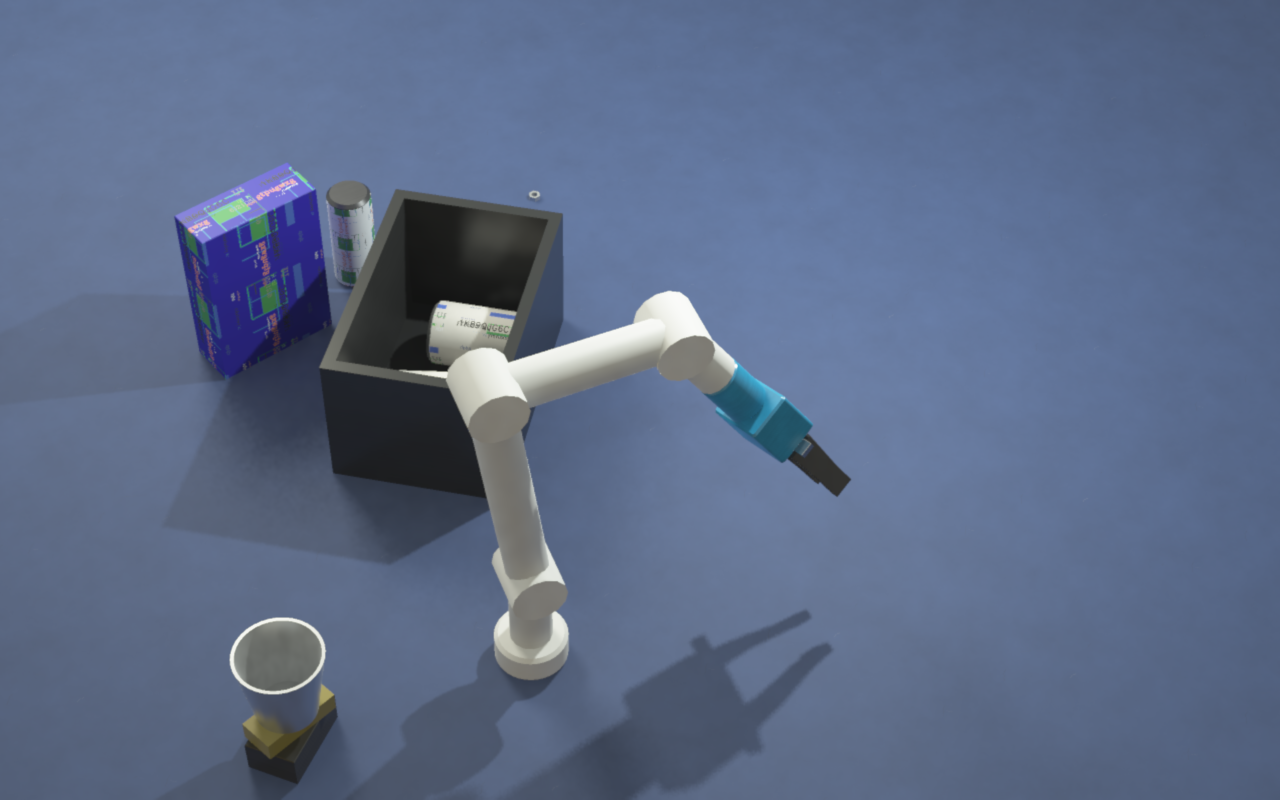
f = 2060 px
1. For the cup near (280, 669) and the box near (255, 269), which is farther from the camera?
box
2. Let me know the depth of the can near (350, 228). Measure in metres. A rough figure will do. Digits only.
2.5
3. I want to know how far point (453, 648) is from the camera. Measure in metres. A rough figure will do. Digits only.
2.2
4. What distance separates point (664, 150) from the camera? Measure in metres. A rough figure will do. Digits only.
2.7
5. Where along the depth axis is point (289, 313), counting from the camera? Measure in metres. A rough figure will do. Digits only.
2.4
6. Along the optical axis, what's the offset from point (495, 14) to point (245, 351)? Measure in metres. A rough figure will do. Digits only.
-0.5
